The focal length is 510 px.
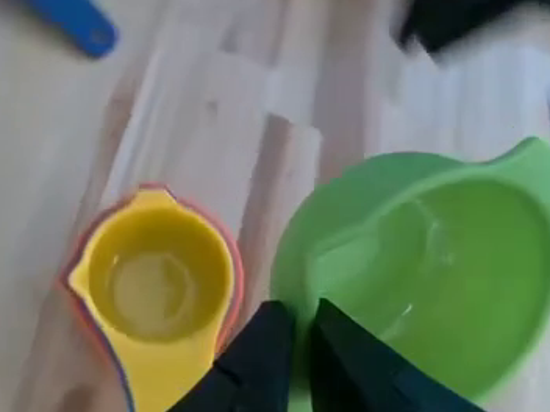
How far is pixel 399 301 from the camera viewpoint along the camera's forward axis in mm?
148

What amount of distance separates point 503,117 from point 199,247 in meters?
0.314

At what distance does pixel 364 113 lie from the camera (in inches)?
15.64

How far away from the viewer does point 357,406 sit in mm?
65

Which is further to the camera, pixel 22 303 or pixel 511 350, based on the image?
pixel 22 303

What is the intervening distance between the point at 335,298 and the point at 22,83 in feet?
0.887

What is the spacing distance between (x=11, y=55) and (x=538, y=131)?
0.417 m

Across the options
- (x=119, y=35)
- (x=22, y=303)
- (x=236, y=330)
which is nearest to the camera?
(x=22, y=303)

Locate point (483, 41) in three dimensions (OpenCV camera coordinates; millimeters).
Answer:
(187, -148, 474)

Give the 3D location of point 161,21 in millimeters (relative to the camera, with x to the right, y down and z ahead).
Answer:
(-82, -133, 369)

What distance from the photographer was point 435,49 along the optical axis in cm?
22.3

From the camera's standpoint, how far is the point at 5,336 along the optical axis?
0.259 metres

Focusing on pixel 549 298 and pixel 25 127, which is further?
pixel 25 127

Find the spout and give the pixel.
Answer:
(536, 156)

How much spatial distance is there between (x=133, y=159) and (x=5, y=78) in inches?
3.73

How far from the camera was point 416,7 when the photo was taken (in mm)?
203

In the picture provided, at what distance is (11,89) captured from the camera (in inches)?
12.30

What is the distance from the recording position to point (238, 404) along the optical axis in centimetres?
6.1
